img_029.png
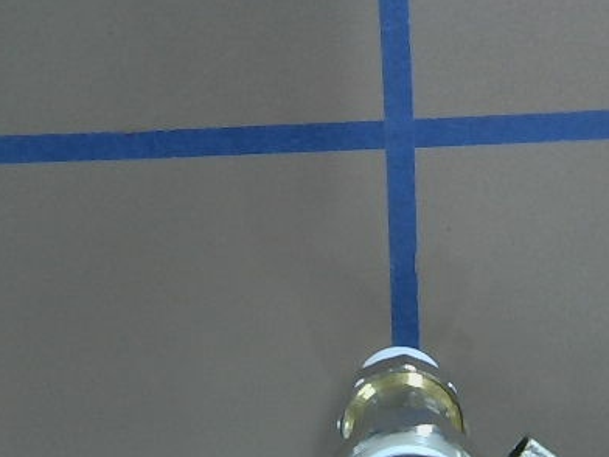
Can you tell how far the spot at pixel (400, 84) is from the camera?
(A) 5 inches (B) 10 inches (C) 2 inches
B
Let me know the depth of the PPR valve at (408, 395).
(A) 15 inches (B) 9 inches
B
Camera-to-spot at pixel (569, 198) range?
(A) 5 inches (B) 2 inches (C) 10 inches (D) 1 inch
C
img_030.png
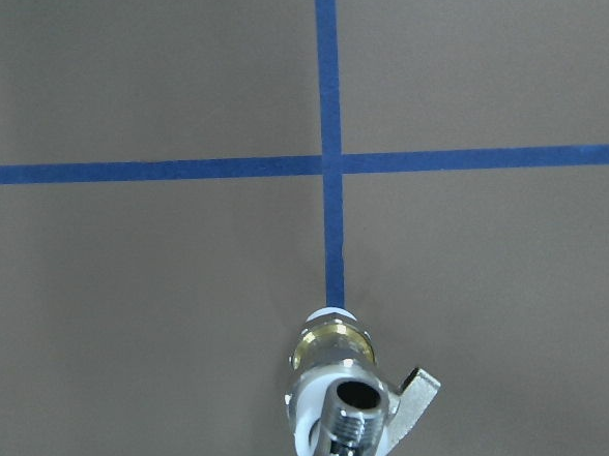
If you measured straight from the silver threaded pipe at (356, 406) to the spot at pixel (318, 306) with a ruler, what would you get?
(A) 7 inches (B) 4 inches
B
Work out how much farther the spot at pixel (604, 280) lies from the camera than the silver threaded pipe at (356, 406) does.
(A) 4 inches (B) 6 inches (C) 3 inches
C
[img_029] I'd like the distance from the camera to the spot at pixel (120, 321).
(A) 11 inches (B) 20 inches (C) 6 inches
A
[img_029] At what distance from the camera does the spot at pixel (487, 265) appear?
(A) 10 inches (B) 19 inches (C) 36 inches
A
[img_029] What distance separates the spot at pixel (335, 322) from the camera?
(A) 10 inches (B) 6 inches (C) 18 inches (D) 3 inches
A
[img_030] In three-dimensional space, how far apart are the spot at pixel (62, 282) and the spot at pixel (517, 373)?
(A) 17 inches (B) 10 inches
B
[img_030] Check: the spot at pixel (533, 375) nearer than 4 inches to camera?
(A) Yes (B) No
B
